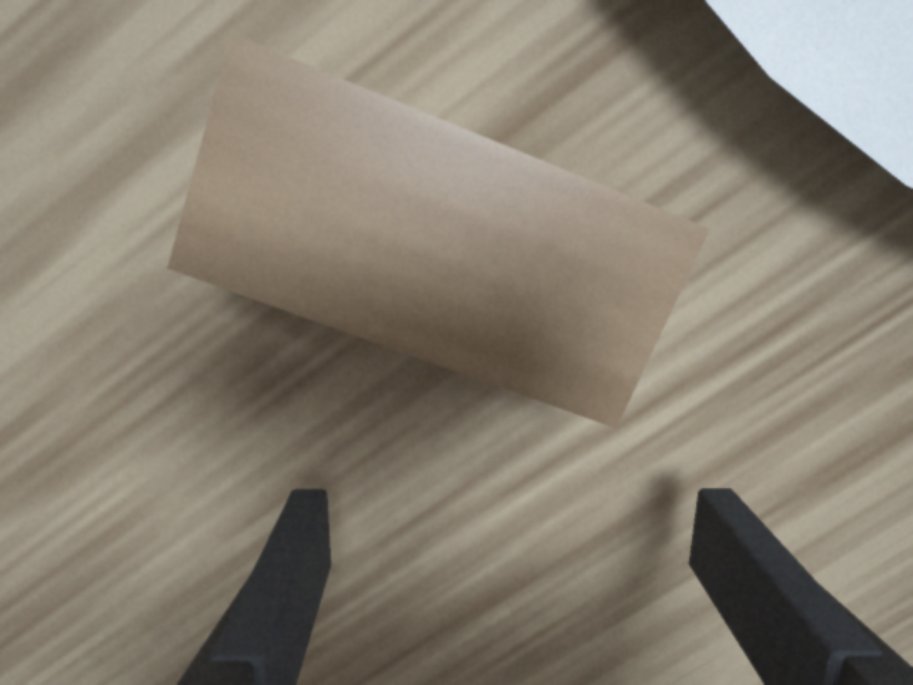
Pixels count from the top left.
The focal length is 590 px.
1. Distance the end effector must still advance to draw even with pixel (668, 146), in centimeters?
1.5 cm
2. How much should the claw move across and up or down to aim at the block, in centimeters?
Left by 1.2 cm, up by 4.4 cm
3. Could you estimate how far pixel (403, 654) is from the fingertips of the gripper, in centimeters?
4.0 cm
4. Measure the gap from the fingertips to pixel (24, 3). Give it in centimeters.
10.0 cm
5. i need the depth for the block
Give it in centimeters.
6.6 cm
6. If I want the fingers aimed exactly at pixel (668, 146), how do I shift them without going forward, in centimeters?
Right by 2.4 cm, up by 5.5 cm
